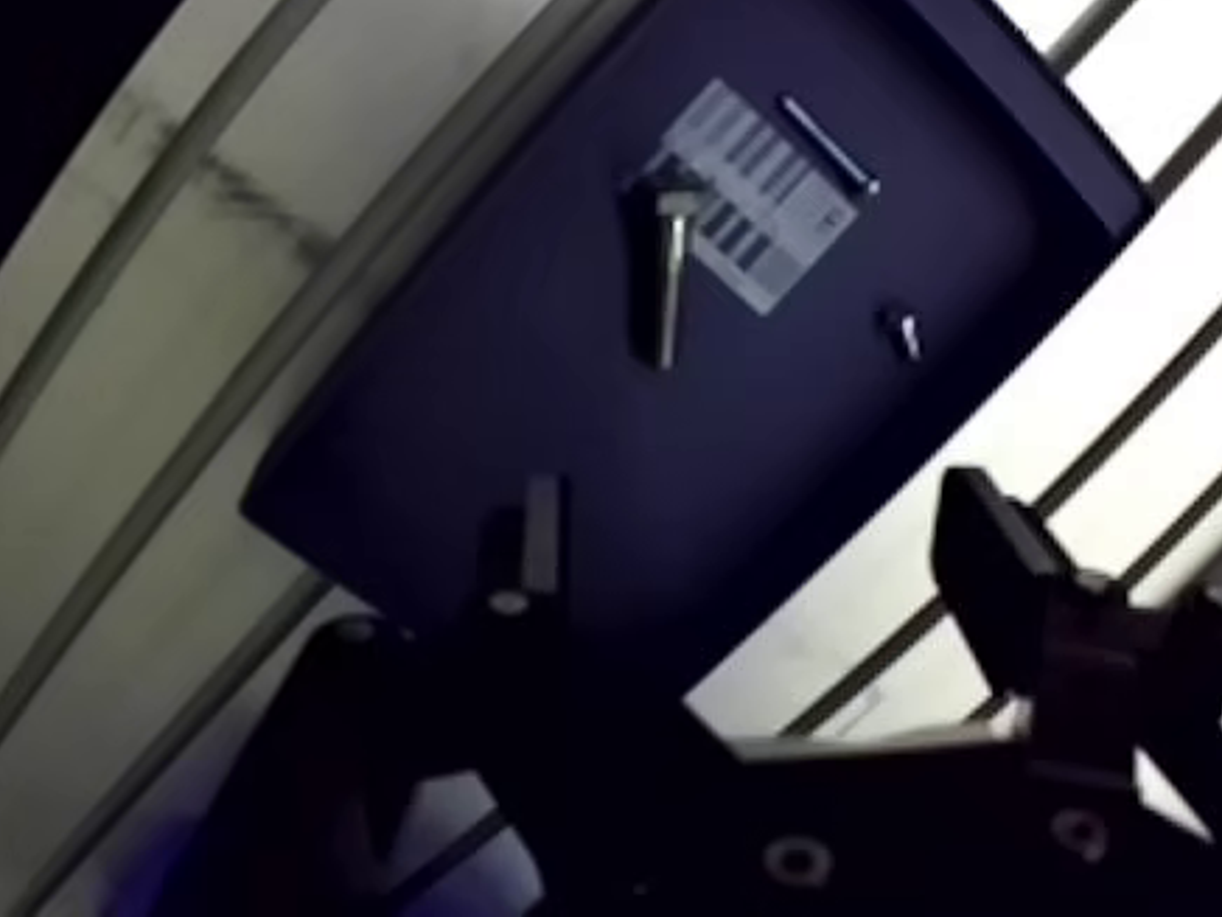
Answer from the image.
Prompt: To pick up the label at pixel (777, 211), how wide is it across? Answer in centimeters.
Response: approx. 3.5 cm

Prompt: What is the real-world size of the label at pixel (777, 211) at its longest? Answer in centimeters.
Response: approx. 5.0 cm

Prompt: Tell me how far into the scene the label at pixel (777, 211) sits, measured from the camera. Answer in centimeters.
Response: approx. 25.8 cm

